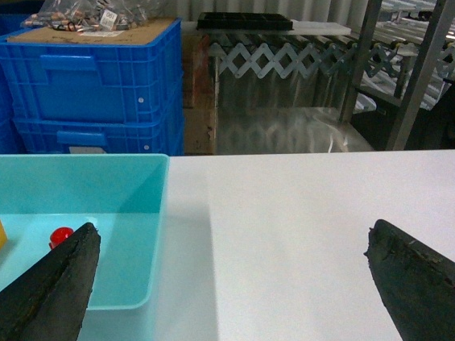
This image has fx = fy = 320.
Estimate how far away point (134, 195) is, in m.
0.481
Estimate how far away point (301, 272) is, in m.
0.416
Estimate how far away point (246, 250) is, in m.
0.446
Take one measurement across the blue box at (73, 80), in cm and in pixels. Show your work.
Real size ≈ 40.6 cm
Opposite edges: (9, 87), (181, 69)
Apparent size = √((181 − 9)² + (87 − 69)²) = 173 px
